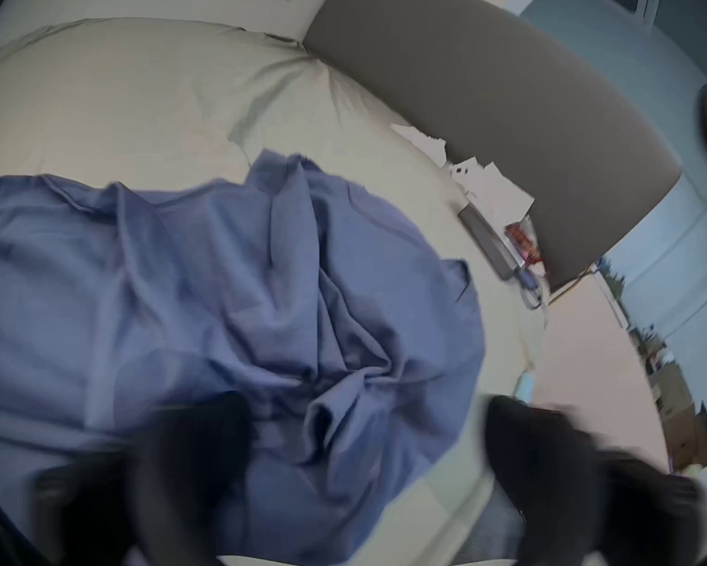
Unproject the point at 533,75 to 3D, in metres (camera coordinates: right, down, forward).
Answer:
(0.443, -0.519, 0.403)

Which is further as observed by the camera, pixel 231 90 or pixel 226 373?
pixel 231 90

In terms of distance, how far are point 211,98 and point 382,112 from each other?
19.53 inches

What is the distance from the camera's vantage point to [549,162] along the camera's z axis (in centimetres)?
46.4

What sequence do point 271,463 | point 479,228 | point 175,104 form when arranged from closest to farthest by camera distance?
point 271,463 < point 175,104 < point 479,228

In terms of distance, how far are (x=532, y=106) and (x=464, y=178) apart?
0.902 feet

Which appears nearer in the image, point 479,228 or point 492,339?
point 492,339

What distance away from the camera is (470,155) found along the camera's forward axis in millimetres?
601

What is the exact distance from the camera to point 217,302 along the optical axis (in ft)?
0.369

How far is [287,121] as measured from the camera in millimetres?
290

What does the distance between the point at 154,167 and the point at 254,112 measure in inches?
6.69

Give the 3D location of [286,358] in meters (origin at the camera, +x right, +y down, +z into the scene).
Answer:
(-0.030, 0.033, 0.110)

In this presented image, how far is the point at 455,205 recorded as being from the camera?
0.440m

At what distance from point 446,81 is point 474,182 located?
0.335 m

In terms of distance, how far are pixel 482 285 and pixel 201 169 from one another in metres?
0.334

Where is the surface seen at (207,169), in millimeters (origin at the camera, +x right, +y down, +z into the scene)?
(-118, -88, 175)

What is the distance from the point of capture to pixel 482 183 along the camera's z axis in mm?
554

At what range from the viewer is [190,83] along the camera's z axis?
0.233m

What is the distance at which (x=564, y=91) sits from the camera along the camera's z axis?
36.9cm

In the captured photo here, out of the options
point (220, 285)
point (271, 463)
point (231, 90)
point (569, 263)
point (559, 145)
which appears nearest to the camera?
point (271, 463)

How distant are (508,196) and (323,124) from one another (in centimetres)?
47.5

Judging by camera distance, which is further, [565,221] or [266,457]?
[565,221]

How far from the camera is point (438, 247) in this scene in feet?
0.982
